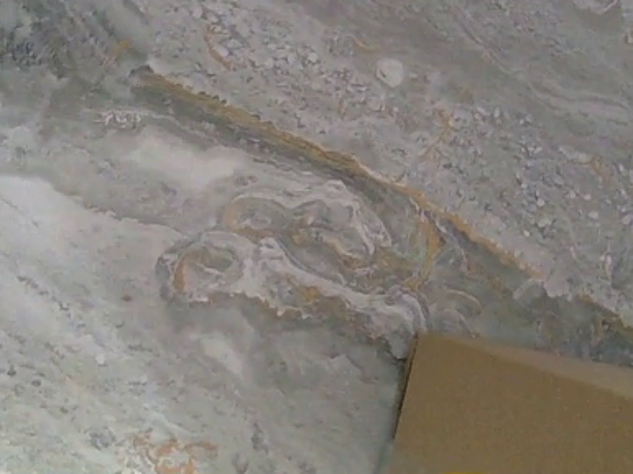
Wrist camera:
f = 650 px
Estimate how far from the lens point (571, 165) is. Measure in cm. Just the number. 26.1
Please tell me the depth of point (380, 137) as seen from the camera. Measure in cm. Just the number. 23.5
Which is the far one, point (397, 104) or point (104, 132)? point (397, 104)
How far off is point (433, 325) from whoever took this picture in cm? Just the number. 24.0
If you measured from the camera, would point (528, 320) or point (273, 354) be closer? point (273, 354)
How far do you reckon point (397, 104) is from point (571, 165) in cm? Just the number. 7.6
